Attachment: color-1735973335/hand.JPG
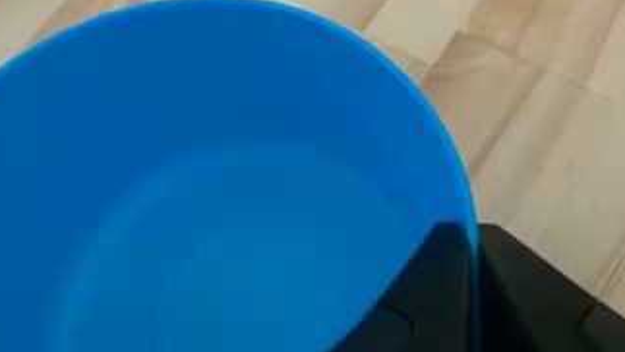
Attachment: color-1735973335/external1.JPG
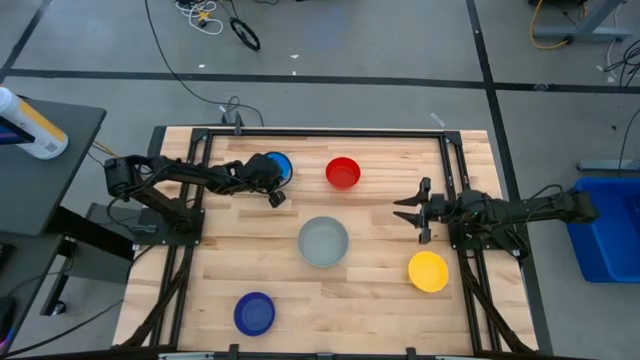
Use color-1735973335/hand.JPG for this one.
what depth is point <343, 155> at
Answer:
150 mm
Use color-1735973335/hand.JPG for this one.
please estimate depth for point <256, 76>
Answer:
145 mm
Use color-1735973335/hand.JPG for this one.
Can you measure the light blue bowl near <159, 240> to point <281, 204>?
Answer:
31 mm
